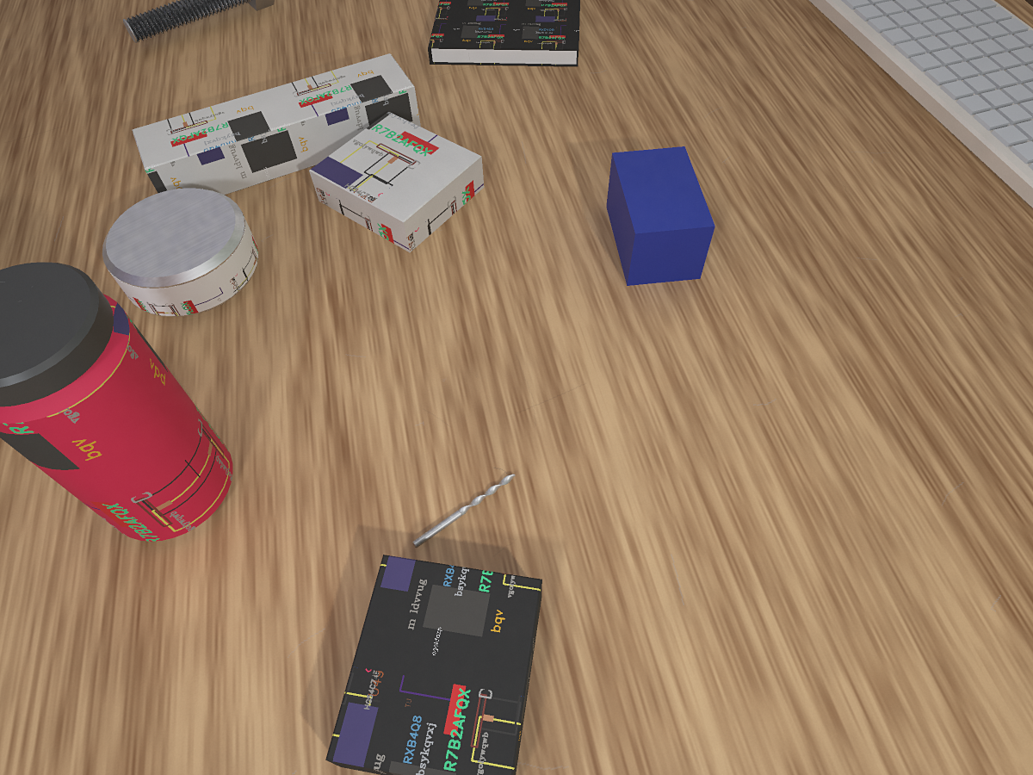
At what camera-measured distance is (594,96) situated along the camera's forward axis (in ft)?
1.81

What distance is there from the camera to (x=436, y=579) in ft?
1.02

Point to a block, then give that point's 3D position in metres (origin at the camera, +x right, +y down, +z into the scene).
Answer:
(658, 216), at (0.083, -0.100, 0.412)

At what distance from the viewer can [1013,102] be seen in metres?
0.51

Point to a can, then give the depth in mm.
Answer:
(181,251), 418 mm

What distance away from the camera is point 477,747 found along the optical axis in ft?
0.90

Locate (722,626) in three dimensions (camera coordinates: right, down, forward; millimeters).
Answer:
(95, 110, 324)

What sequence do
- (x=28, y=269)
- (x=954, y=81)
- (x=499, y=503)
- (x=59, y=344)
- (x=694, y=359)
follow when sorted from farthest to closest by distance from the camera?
1. (x=954, y=81)
2. (x=694, y=359)
3. (x=499, y=503)
4. (x=28, y=269)
5. (x=59, y=344)

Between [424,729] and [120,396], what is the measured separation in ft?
0.58

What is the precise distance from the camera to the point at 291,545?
13.80 inches

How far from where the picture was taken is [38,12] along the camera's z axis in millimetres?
642

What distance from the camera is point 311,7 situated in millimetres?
636

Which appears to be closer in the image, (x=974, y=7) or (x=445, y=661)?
(x=445, y=661)

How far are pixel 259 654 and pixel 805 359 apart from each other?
1.076 feet

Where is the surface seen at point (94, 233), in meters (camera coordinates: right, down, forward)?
(-0.288, -0.105, 0.478)

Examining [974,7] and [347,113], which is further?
[974,7]

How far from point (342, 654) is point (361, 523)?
0.06m

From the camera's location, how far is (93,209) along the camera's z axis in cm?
49.2
